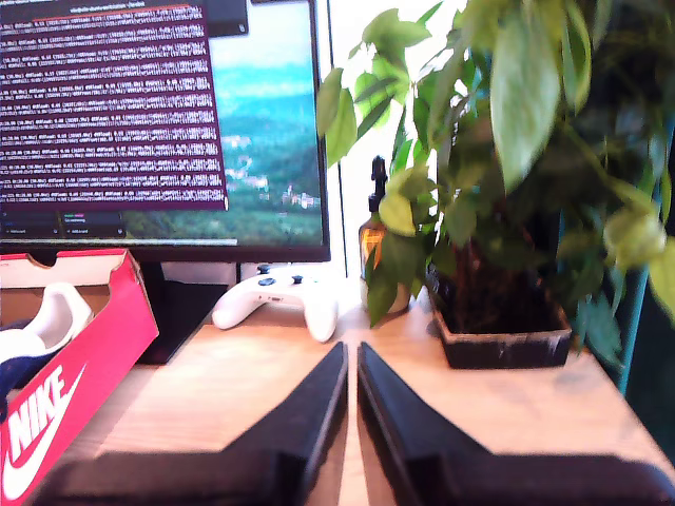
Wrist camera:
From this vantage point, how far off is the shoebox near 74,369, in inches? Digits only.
16.3
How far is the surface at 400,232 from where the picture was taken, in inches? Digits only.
18.2
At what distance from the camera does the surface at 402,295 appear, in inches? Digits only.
23.3
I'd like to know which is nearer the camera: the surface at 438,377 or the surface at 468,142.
surface at 468,142
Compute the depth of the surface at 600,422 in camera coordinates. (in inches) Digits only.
16.3
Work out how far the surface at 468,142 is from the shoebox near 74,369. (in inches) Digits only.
15.4
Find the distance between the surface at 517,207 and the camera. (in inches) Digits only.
17.3
